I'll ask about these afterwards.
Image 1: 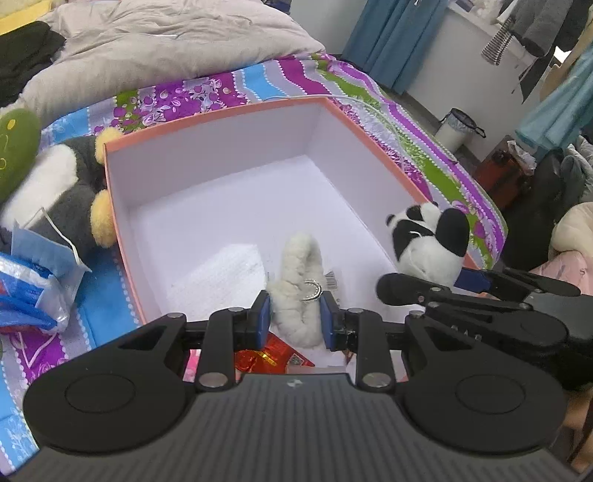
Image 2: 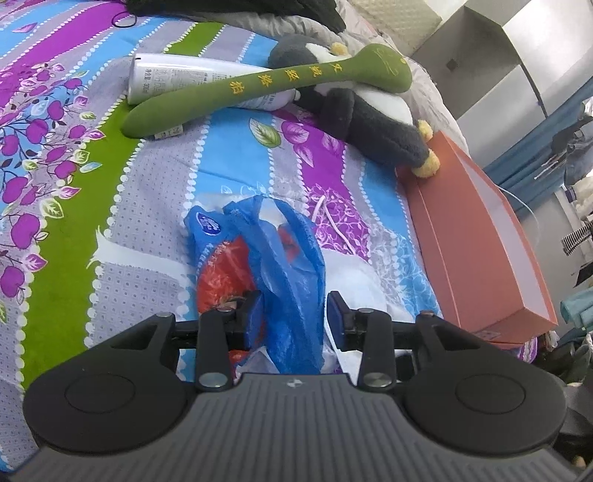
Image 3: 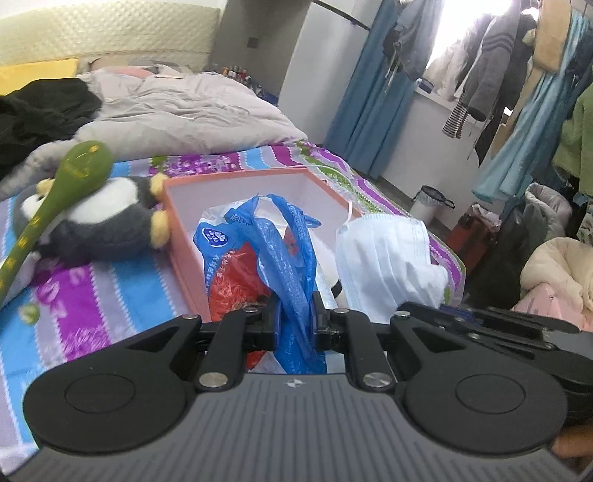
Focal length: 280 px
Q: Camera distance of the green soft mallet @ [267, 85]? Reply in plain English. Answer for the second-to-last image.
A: That's 27.9 cm.
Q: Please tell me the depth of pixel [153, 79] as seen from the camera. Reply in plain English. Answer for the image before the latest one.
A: The depth is 22.0 cm.
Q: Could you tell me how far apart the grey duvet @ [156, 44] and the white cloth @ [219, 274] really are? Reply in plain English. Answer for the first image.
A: Just about 48.5 cm.
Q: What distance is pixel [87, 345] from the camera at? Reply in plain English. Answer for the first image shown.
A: Approximately 22.8 cm.
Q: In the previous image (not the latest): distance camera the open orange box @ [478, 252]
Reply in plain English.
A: 29.7 cm.
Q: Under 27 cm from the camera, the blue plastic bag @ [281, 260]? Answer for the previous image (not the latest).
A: Yes
